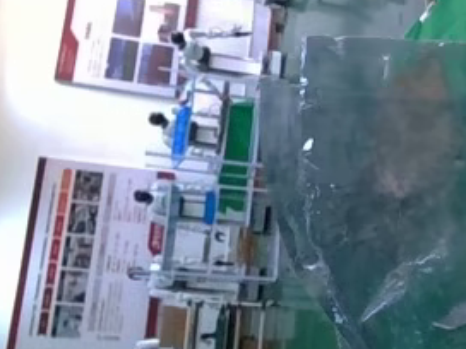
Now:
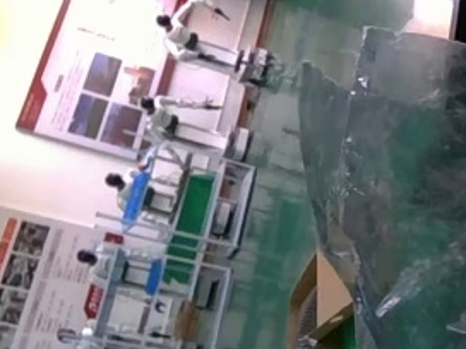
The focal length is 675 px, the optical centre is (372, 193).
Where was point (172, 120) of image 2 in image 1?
[204, 52]
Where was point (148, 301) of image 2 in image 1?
[207, 232]
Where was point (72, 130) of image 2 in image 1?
[109, 76]
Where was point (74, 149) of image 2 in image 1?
[114, 94]
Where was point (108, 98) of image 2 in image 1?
[138, 39]
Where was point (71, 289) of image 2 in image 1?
[133, 230]
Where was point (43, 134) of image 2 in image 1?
[82, 83]
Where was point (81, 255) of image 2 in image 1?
[137, 196]
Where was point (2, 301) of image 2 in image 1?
[71, 249]
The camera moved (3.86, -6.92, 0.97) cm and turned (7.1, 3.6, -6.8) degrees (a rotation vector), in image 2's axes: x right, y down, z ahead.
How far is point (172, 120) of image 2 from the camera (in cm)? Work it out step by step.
In image 1: (204, 52)
Lens distortion: small
Corrected for the turn = (204, 52) rotated by (-7.1, -3.6, 6.8) degrees = (175, 115)
Shift in y = 115 - 120 = -5 px, too small to triangulate
Estimated depth ~ 693.5 cm
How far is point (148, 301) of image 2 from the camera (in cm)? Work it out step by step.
In image 1: (207, 232)
Lens distortion: small
Corrected for the turn = (207, 232) rotated by (-7.1, -3.6, 6.8) degrees = (150, 295)
Shift in y = 295 - 301 = -6 px, too small to triangulate
Estimated depth ~ 653.7 cm
